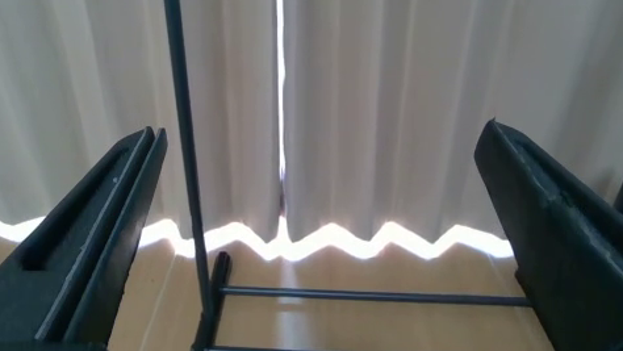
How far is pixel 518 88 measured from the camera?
0.906m

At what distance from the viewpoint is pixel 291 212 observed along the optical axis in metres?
1.077

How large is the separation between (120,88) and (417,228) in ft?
2.567

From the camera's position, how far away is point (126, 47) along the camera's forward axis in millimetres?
871

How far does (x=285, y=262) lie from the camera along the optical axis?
1074 millimetres

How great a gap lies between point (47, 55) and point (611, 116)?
1.210 m

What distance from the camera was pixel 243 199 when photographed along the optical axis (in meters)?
1.073

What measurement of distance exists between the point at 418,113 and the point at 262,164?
37.5 cm

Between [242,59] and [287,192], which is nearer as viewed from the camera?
[242,59]

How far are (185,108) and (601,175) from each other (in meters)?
0.925

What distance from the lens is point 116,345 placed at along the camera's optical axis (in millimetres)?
875

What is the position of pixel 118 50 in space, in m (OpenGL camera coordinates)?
(-0.410, 0.265, -0.876)

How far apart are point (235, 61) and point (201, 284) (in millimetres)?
466

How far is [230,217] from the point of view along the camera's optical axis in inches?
42.92

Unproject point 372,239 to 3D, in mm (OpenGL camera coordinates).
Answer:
(153, -164, -1118)

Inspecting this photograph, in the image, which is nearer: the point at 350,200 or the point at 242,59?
the point at 242,59

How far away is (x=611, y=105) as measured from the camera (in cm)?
91.8

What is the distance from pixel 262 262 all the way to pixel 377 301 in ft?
0.961

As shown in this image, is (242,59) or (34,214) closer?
(242,59)

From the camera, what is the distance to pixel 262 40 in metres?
0.861

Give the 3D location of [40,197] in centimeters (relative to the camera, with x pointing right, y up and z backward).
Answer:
(-71.1, -5.9, -107.9)
